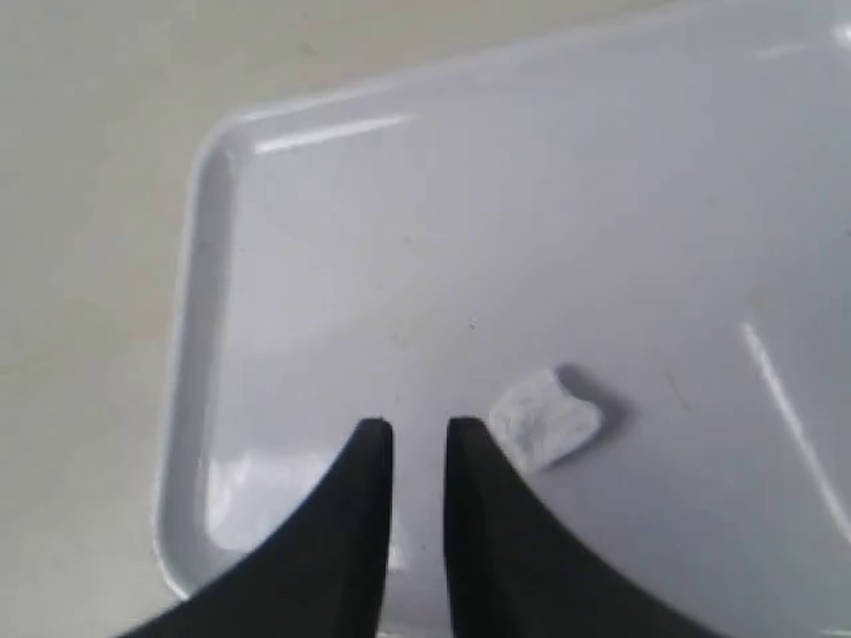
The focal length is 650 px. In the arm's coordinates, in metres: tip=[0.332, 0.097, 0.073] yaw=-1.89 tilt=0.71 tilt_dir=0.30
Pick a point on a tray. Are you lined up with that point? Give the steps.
Tray: pixel (609, 205)
Spot straight below the gripper: (550, 452)
Offset right in the picture ≈ 0.021 m
Offset up in the picture ≈ 0.079 m
Picture right, in the arm's axes = (cos(yaw), sin(yaw)) = (cos(-1.89), sin(-1.89)) = (-0.314, -0.949)
Picture up, in the arm's axes = (-sin(yaw), cos(yaw)) = (0.949, -0.314)
Move = offset right × picture right + offset up × picture up = 0.021 × (-0.314, -0.949) + 0.079 × (0.949, -0.314) = (0.068, -0.045) m
Target = tip + move = (0.332, 0.097) + (0.068, -0.045) = (0.400, 0.052) m
Length of the move = √(0.068² + (-0.045)²) = 0.082 m
Lined up (within 0.02 m)? 0.082 ≥ 0.02, so no
